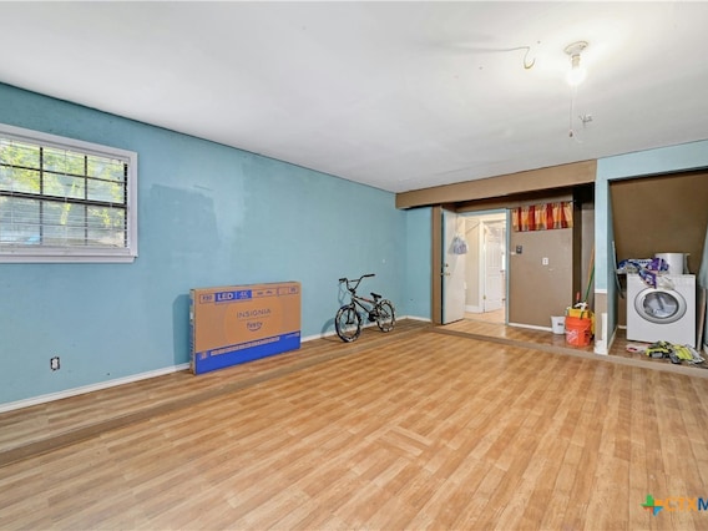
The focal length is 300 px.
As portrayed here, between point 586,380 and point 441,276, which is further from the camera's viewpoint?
point 441,276

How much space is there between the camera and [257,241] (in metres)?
4.02

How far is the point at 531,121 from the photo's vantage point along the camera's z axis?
9.75 feet

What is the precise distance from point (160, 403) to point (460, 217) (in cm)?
601

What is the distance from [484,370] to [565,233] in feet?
10.5

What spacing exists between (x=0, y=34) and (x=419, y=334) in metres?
5.59

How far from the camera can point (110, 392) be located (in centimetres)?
276

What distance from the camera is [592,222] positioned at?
5.31 metres

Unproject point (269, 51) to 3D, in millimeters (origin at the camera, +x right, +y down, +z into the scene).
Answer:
(-548, -1385, 1957)

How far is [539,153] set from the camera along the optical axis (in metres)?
3.89

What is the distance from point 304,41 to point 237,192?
2.31 meters

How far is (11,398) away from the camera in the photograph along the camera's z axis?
241 centimetres

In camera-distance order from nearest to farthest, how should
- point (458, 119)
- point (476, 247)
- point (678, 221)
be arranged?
point (458, 119), point (678, 221), point (476, 247)

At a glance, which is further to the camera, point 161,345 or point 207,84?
point 161,345

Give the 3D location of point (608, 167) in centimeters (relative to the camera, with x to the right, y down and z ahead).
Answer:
(331, -127, 401)

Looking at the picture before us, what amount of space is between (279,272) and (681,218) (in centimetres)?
575

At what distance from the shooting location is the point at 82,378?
2724mm

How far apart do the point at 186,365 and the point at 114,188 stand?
1970mm

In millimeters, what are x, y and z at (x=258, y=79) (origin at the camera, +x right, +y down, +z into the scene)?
(-720, -1401, 2271)

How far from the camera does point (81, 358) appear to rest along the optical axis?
8.89 feet

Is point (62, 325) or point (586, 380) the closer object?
point (62, 325)

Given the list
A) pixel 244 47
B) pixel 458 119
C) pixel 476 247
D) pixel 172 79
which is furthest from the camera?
pixel 476 247

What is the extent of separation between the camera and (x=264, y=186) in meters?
4.08
